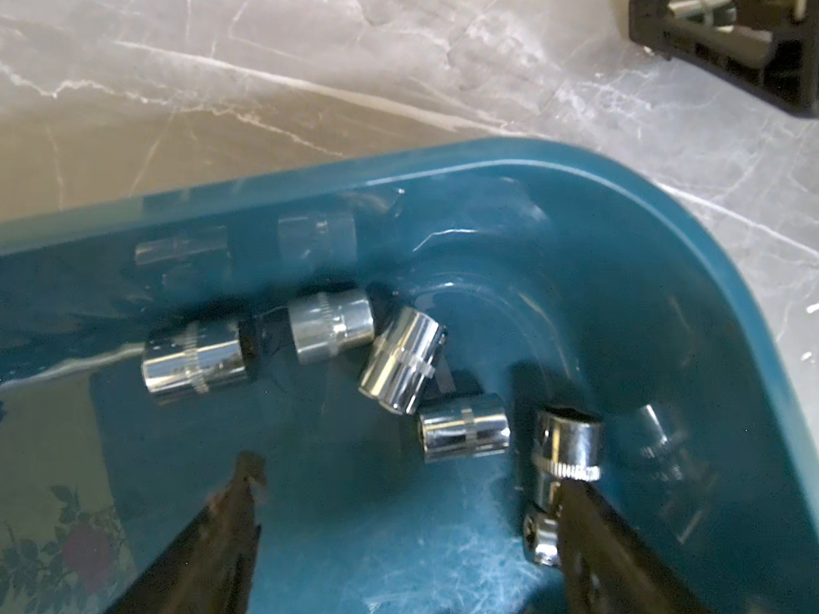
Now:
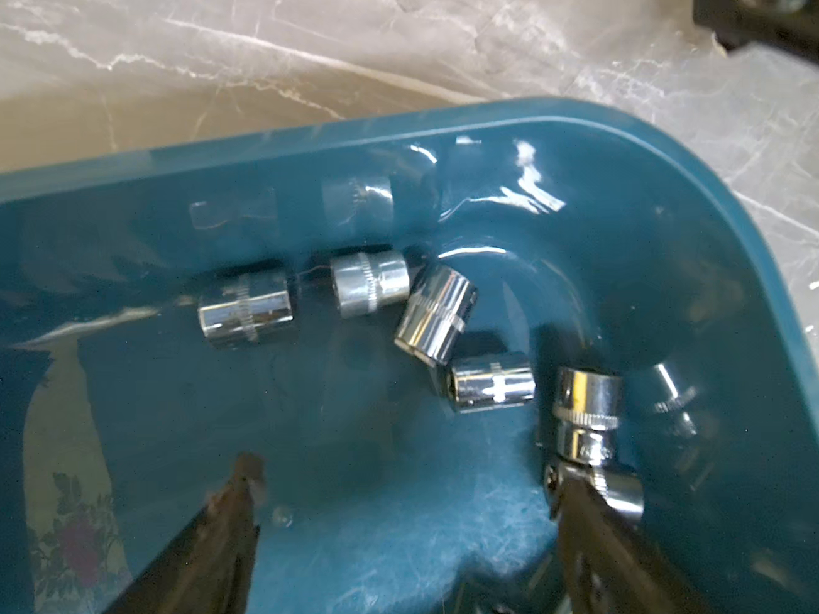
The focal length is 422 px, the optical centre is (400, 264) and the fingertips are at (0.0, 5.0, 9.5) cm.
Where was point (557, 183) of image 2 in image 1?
[528, 220]
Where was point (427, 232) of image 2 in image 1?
[393, 267]
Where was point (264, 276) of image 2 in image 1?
[214, 323]
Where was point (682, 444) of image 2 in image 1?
[671, 489]
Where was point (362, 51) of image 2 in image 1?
[326, 69]
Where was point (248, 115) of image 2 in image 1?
[204, 143]
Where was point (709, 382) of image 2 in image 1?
[696, 424]
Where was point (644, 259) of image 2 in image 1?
[624, 302]
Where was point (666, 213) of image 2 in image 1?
[644, 258]
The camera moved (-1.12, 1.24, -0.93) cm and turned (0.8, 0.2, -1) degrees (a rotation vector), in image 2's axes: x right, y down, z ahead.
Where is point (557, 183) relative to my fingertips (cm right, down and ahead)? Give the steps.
Same point in image 1: (528, 220)
Lens distortion: small
Corrected for the turn = (528, 220) rotated by (-0.8, -0.2, 1) degrees = (527, 228)
Disparity in y = 228 - 183 = 45 px
Pixels from centre = 228 - 264 = -36 px
Depth = (focal length · move down - pixels from centre · move ahead) / disparity = (422 · 1.24 - (-36) · (-0.93)) / 45 = (523.28 - 33.48) / 45 = 489.8 / 45 = 10.9 cm
Right of the camera ≈ 4.0 cm
Down from the camera ≈ -1.9 cm
From the fingertips = (right, down, depth) - fingertips = (4.0, -1.9, 10.9) - (0.0, 5.0, 9.5) = (4.0, -6.9, 1.4) cm
If I closed now, would that point be between the fingertips? no
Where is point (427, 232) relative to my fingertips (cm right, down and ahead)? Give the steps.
Same point in image 1: (393, 267)
Lens distortion: small
Corrected for the turn = (393, 267) rotated by (-0.8, -0.2, 1) degrees = (391, 273)
Disparity in y = 273 - 232 = 41 px
Pixels from centre = 273 - 264 = 9 px
Depth = (focal length · move down - pixels from centre · move ahead) / disparity = (422 · 1.24 - 9 · (-0.93)) / 41 = (523.28 - (-8.37)) / 41 = 531.65 / 41 = 13.0 cm
Right of the camera = (x - centre x) · depth / focal length = (427 - 400) · 13.0 / 422 = 0.8 cm
Down from the camera = (y - centre y) · depth / focal length = (232 - 264) · 13.0 / 422 = -1.0 cm
From the fingertips = (right, down, depth) - fingertips = (0.8, -1.0, 13.0) - (0.0, 5.0, 9.5) = (0.8, -6.0, 3.5) cm
If I closed now, would that point be between the fingertips? no
